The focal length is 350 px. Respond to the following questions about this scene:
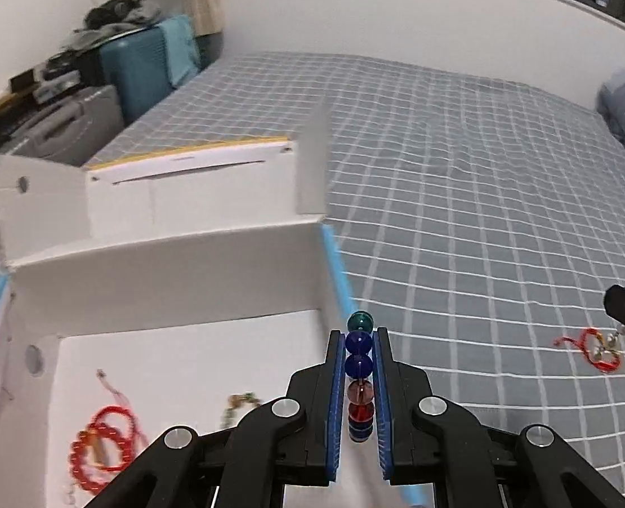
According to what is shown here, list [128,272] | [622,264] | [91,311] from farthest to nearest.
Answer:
[622,264] → [91,311] → [128,272]

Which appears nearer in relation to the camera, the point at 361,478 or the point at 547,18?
the point at 361,478

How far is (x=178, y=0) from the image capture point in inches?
37.39

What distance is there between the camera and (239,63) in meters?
1.054

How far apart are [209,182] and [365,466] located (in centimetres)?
42.0

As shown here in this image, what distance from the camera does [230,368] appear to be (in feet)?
1.049

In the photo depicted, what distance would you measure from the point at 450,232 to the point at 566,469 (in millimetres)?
467

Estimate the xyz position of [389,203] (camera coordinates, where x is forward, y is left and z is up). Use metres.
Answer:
(0.534, -0.120, 0.081)

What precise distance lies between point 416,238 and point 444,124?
0.476 m

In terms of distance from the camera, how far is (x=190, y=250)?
28.7 centimetres

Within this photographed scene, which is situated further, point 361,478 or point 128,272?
point 128,272

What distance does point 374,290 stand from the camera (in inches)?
15.53

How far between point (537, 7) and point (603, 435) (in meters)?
1.207

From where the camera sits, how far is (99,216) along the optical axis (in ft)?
1.537

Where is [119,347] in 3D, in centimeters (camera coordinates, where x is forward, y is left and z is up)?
(33.0, 21.6, -10.0)

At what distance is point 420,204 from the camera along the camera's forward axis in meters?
0.535

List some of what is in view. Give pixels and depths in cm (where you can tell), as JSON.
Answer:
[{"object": "red bead bracelet", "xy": [97, 444]}, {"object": "white box", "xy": [162, 284], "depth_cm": 30.8}, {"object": "greenish bead strand", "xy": [239, 406]}]

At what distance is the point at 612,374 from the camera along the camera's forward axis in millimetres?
273
